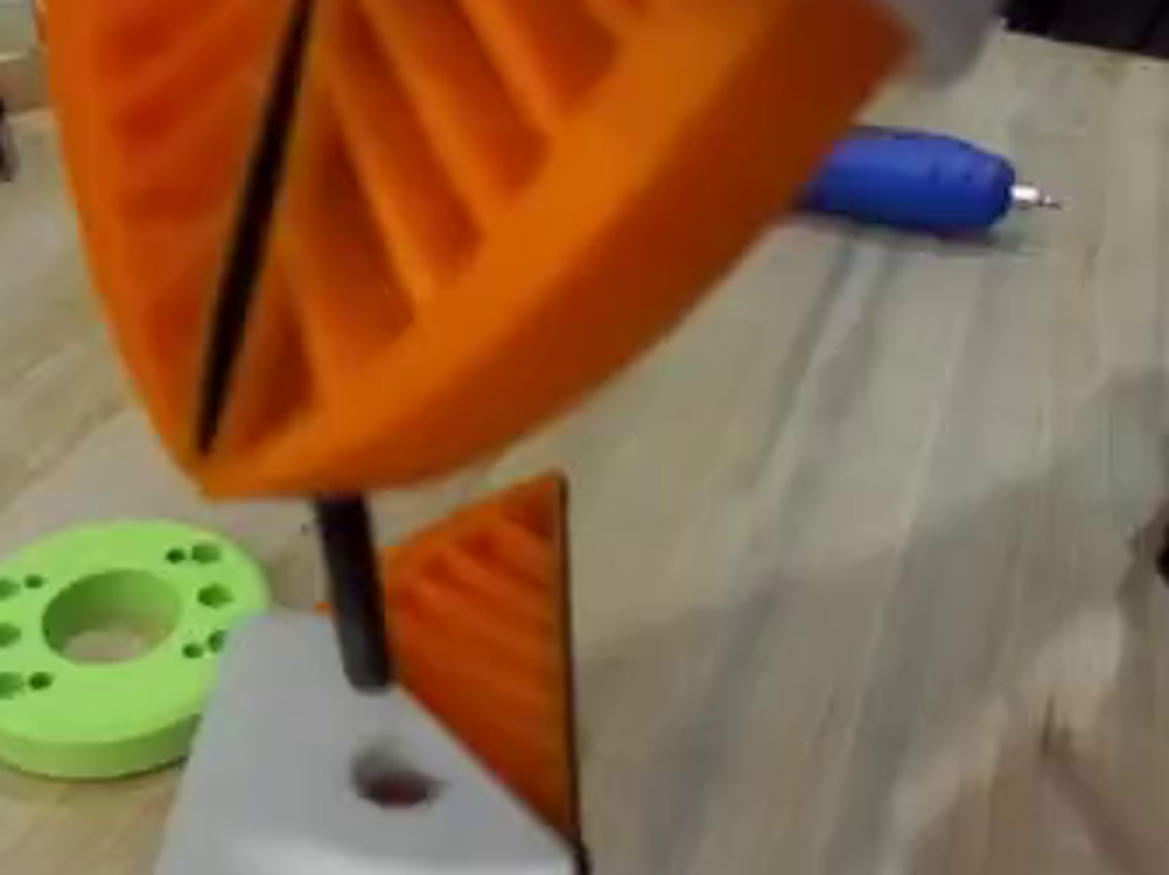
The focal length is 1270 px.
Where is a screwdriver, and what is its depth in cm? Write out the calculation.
Position in the image: (904, 180)
Opposite edges: (925, 232), (938, 139)
Span in the image = sqrt((938 - 925)**2 + (232 - 139)**2) = 94 px
Physical span ~ 4.4 cm
Distance = focal length * physical span / span in the image = 1270 * 4.4 / 94 = 59.4 cm
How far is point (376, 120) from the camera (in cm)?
11.3
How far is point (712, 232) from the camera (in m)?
0.105
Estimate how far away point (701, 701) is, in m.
0.378
